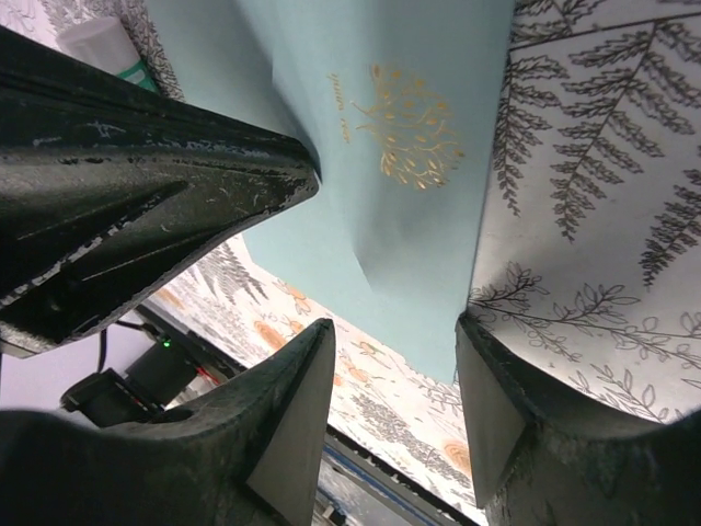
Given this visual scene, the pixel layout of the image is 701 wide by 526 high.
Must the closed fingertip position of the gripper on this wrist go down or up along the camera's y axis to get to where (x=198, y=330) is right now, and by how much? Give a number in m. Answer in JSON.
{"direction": "down", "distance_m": 0.046}

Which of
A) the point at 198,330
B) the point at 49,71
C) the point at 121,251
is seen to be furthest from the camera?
the point at 198,330

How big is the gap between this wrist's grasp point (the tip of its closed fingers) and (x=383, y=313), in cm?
3.0

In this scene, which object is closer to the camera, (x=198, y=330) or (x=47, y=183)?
(x=47, y=183)

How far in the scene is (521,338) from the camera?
0.434 feet

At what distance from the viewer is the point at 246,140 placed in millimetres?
121

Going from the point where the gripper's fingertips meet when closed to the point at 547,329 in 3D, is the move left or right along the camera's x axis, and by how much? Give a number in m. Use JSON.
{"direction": "right", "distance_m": 0.038}

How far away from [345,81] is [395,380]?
151 millimetres

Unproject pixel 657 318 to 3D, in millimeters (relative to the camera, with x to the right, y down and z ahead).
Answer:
(66, 12, 95)

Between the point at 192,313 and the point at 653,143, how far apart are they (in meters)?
0.42

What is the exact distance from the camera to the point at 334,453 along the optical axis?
0.46 metres

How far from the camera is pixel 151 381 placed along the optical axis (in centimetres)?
54.6

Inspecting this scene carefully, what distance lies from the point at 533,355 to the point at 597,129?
0.252 feet

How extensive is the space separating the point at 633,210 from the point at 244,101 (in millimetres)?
109

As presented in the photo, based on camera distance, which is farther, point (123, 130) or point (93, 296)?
point (93, 296)

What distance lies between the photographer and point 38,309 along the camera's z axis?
0.401ft

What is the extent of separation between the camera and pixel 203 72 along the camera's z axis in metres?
0.15

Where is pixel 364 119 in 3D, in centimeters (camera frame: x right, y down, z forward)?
(0.4, -3.4, 11.3)

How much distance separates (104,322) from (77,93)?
58 millimetres

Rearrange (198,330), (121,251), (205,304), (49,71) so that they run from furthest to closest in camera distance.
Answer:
1. (198,330)
2. (205,304)
3. (121,251)
4. (49,71)

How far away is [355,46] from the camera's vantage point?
0.326ft

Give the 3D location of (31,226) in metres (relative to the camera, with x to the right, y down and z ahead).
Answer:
(-0.070, -0.008, 0.112)

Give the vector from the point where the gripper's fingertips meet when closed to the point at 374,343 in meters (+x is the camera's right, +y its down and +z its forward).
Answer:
(-0.004, 0.015, 0.060)

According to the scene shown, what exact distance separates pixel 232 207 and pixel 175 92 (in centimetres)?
6.5

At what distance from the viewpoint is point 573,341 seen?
0.12 metres

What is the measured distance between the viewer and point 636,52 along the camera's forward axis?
0.07m

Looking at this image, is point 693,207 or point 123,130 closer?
point 693,207
